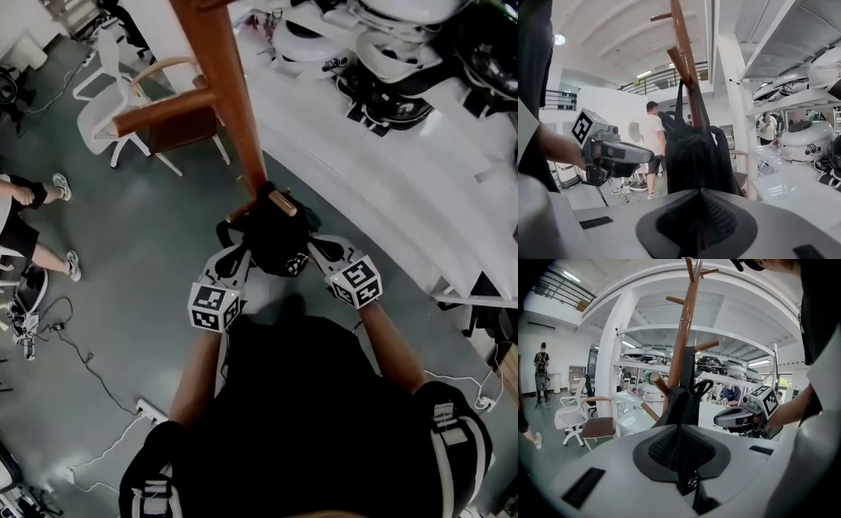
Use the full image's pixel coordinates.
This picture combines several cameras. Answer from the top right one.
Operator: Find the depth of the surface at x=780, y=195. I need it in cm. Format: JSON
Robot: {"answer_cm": 54.9}
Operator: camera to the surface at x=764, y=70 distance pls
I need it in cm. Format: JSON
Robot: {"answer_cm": 75.5}
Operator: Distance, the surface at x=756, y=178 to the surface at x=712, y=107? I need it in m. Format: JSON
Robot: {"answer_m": 3.814}
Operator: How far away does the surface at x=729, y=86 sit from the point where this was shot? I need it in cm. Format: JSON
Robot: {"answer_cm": 121.9}
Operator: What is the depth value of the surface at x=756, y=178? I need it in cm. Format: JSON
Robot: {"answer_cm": 100.0}
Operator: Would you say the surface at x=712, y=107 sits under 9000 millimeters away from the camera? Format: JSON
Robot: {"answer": true}
